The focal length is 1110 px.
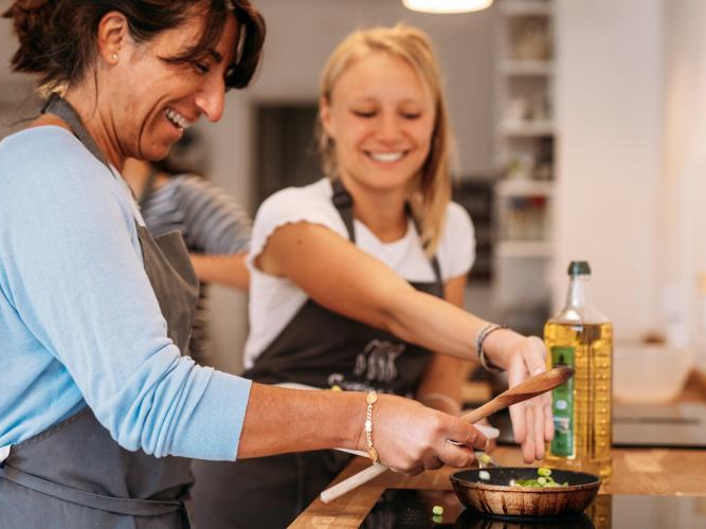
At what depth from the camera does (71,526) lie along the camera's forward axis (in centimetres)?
139

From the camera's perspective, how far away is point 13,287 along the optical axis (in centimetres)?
128

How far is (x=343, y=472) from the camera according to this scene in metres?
1.80

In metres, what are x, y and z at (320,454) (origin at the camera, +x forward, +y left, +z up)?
(2.08, 0.06, -0.36)

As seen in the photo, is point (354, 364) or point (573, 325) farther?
point (354, 364)

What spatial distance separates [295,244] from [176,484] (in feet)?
2.03

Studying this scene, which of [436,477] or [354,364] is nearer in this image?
[436,477]

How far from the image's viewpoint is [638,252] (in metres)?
5.29

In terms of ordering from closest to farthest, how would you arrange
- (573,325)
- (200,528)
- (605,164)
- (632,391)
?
1. (573,325)
2. (200,528)
3. (632,391)
4. (605,164)

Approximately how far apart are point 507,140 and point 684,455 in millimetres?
4503

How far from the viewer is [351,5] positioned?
8.17 m

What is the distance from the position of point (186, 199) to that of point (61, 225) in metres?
1.67

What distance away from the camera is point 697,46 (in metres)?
3.83

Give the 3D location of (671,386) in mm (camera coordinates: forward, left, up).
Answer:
(2829, -810, -311)

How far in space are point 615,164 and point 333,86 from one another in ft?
11.0

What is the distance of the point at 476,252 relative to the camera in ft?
26.7

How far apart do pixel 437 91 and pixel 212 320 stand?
6238 millimetres

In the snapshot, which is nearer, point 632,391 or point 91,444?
point 91,444

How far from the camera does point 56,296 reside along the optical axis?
1.23m

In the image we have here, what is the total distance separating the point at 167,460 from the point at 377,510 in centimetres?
30

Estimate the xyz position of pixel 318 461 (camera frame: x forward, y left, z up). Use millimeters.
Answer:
(2083, 66, -371)

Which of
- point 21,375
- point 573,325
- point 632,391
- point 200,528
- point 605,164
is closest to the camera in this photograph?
point 21,375

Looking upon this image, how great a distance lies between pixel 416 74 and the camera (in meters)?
2.19
